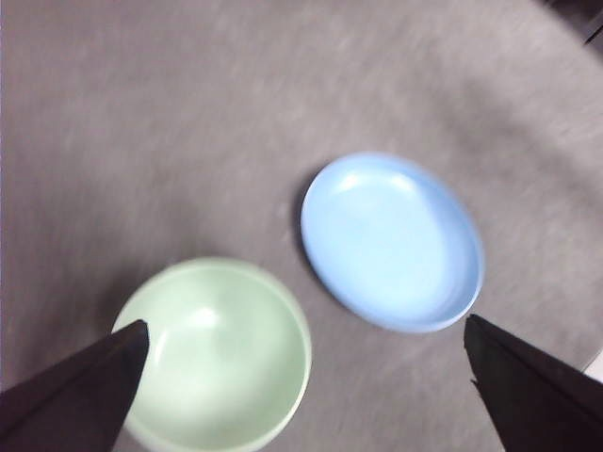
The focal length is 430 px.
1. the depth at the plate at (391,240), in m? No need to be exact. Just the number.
0.45
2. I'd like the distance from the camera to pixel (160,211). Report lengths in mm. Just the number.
394
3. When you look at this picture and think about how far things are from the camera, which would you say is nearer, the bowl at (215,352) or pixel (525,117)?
bowl at (215,352)
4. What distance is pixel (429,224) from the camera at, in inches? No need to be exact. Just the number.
19
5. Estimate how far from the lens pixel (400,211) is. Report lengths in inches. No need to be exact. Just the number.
19
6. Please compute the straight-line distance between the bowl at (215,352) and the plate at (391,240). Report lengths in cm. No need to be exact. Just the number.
21
